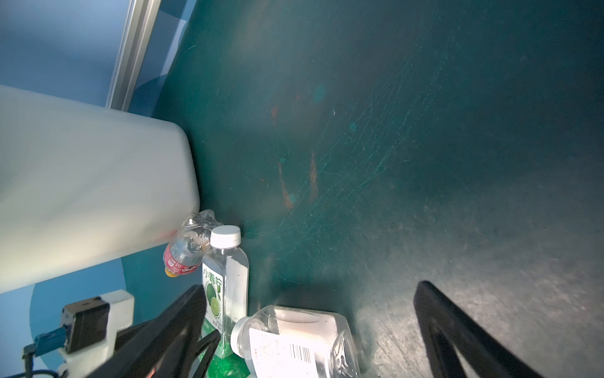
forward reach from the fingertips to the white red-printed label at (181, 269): 17 cm
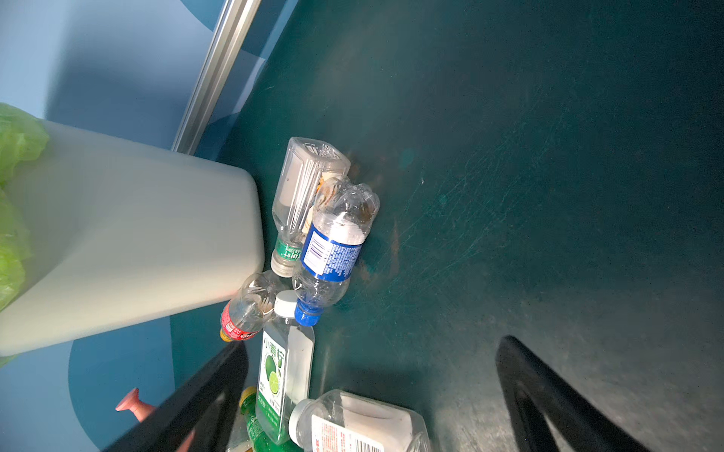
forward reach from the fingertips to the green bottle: 11 cm
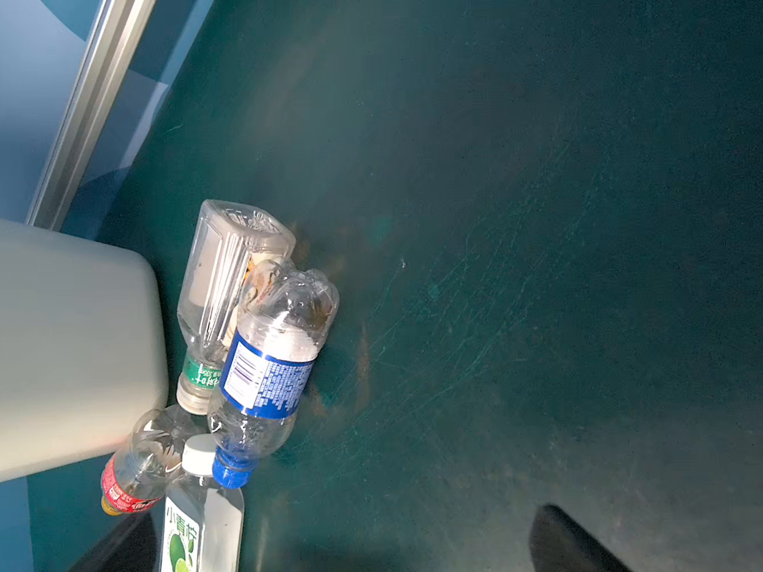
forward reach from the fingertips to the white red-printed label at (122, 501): 18 cm
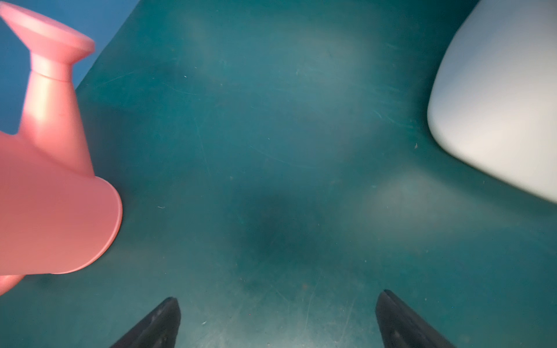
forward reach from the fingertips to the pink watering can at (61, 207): 7 cm
